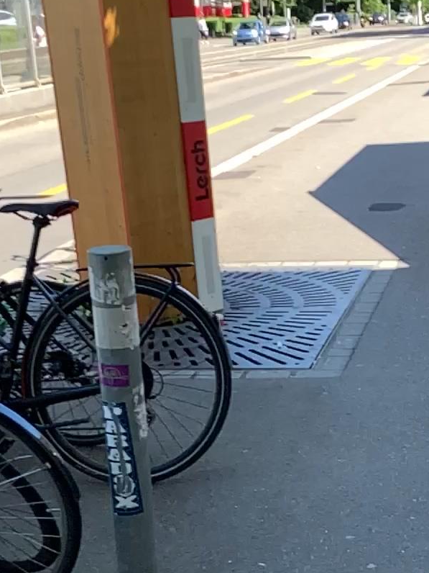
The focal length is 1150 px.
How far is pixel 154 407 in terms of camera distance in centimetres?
446

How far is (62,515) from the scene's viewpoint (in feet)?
9.37

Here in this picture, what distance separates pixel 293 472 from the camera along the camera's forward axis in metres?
3.76

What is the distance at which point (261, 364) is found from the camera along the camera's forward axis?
4.99m

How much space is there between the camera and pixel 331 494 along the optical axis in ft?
11.7
